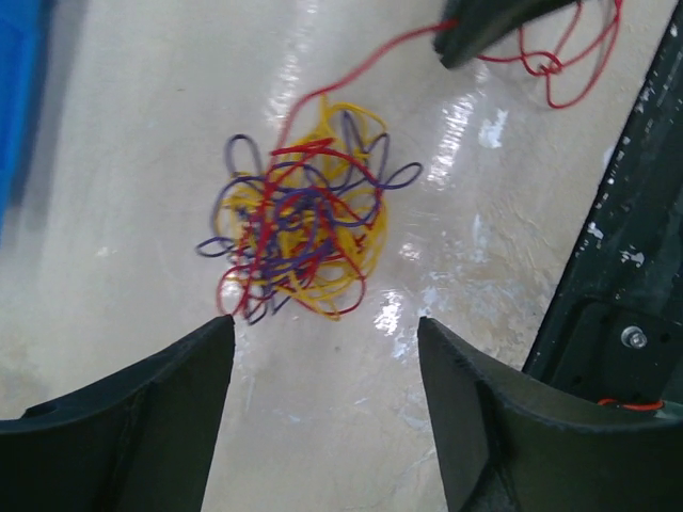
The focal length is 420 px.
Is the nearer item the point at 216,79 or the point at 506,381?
the point at 506,381

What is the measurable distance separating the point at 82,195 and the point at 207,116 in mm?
84

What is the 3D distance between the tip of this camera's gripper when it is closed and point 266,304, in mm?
108

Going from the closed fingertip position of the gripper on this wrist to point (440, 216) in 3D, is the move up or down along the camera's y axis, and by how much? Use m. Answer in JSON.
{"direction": "up", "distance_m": 0.049}

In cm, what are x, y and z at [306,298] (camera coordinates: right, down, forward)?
(-2.4, 2.2, 24.0)

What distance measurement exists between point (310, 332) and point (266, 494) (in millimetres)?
121

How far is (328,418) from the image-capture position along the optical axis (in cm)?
26.6

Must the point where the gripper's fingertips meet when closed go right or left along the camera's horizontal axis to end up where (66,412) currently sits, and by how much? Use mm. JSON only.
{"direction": "left", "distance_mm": 40}

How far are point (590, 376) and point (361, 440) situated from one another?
15.0 centimetres

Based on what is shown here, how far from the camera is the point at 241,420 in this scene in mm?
265

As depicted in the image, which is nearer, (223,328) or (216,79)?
(223,328)

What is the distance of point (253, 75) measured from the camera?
220 mm

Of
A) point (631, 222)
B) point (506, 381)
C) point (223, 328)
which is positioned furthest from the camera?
point (631, 222)

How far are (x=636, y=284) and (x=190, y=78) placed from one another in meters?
0.281

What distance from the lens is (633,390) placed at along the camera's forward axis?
0.258 meters

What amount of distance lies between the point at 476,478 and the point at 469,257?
17.1 cm

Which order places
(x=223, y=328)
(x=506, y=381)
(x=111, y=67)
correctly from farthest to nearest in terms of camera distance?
(x=111, y=67)
(x=223, y=328)
(x=506, y=381)

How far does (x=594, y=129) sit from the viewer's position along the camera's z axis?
23.1 cm

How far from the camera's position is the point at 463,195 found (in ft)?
0.778

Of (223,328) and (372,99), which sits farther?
(372,99)

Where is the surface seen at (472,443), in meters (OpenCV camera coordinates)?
(0.027, 0.040, 0.089)

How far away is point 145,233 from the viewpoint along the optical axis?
0.777 ft

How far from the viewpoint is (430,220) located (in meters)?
0.240

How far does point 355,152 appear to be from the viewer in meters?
0.230

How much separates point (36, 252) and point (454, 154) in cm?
24.5

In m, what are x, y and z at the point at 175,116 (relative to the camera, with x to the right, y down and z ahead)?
(-0.094, -0.077, 0.224)

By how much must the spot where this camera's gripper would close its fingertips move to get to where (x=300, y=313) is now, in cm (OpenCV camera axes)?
(-2.1, 0.8, 10.2)
